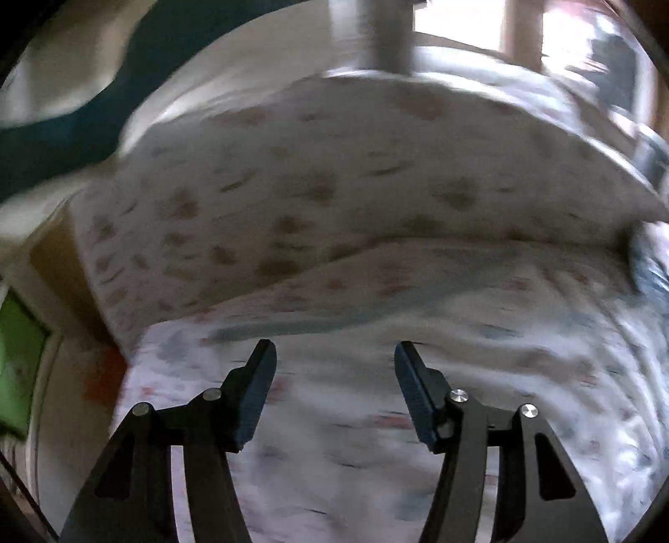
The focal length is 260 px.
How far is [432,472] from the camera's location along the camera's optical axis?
10.8cm

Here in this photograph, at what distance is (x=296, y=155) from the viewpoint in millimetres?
177

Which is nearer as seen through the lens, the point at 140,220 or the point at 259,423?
the point at 259,423

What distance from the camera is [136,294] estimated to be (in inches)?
11.29

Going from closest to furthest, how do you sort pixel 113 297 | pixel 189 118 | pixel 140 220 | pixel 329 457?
pixel 329 457 < pixel 189 118 < pixel 140 220 < pixel 113 297

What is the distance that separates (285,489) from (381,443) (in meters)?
0.06

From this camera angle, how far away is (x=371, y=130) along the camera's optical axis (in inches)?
6.44

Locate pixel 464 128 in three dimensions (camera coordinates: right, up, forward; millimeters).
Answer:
(101, 118, 156)

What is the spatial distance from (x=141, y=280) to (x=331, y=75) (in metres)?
0.32

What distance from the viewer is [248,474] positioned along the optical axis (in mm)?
111

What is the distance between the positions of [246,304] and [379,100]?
19.2 cm

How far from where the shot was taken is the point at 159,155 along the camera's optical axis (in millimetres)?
159

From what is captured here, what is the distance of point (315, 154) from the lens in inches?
7.00

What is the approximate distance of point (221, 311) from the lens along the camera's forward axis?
200 millimetres

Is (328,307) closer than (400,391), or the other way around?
(400,391)

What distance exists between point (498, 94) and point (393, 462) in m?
0.29

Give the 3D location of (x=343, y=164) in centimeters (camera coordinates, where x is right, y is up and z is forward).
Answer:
(0.8, 8.9, 18.4)
